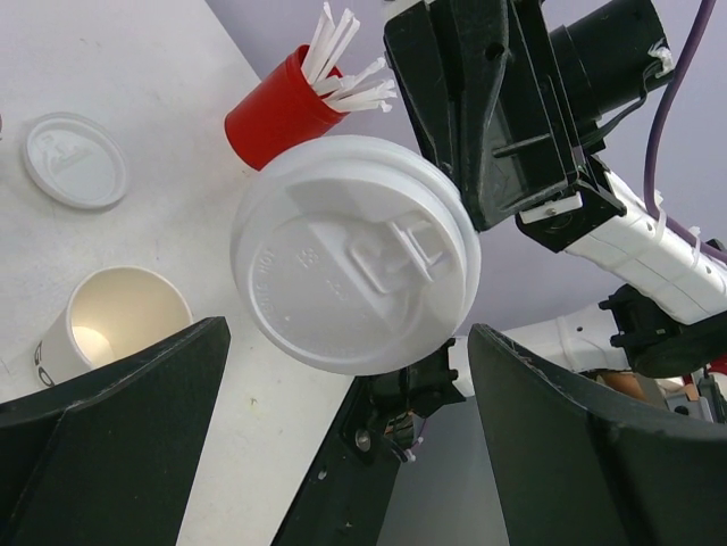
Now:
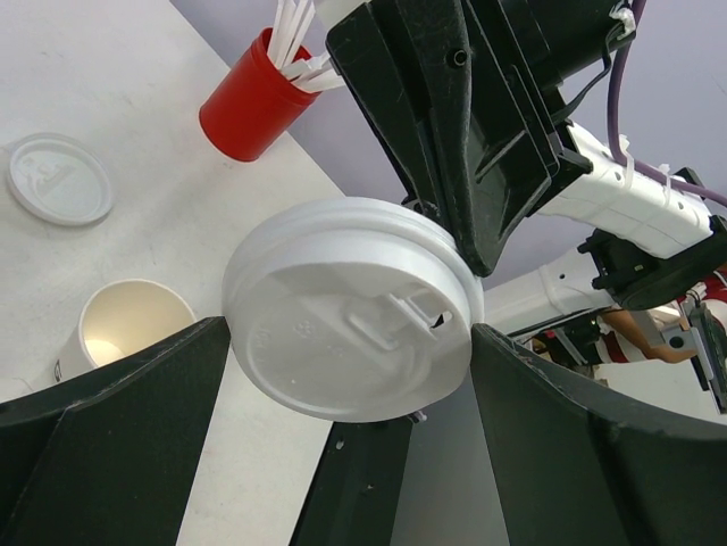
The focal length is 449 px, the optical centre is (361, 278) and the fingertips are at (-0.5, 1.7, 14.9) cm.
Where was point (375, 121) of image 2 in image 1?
[412, 99]
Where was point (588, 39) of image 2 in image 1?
[628, 77]
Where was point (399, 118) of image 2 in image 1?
[433, 98]
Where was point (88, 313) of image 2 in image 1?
[79, 296]
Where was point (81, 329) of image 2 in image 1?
[69, 312]
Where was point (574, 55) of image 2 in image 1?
[613, 90]
